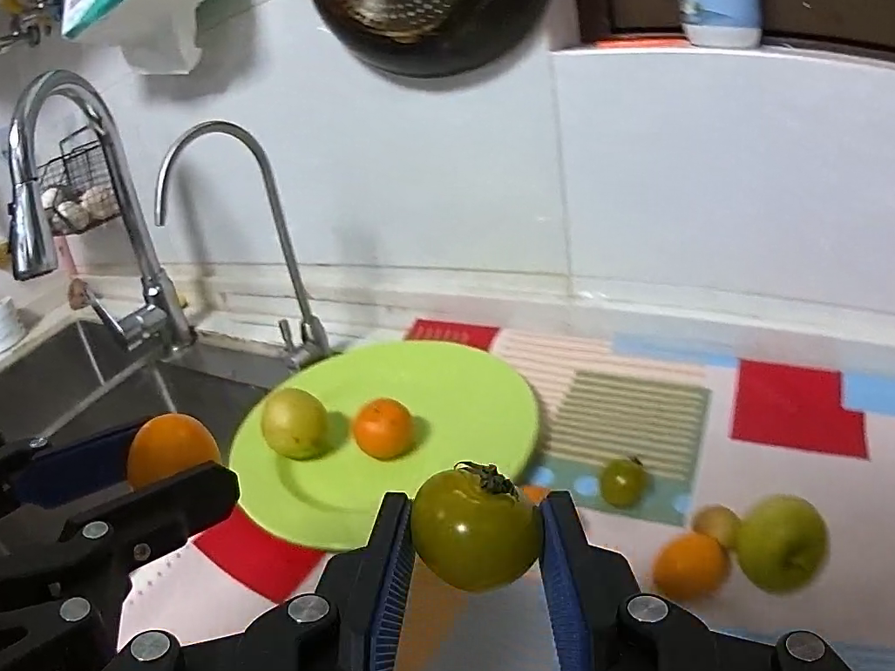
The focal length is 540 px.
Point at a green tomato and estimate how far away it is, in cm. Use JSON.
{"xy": [476, 531], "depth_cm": 10.7}
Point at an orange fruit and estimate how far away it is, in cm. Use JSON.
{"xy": [689, 565], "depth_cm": 22.7}
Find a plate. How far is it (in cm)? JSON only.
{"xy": [459, 391], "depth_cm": 40.3}
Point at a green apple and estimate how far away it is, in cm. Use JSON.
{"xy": [781, 541], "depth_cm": 21.1}
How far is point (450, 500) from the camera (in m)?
0.111
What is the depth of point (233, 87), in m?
0.483
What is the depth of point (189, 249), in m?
0.666
